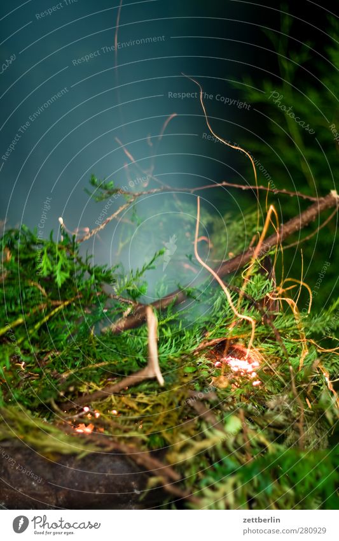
Measured in 3D, the distance from the bare twig located at (211, 187) to the dead stick located at (131, 378) is 0.26 m.
In the real world, the longest dimension of the bare twig located at (211, 187) is about 0.21 m.
From where the picture was taken, the glowing ember located at (241, 366) is about 0.70 m away.
Taking its longest dimension, the glowing ember located at (241, 366) measures about 0.04 m.
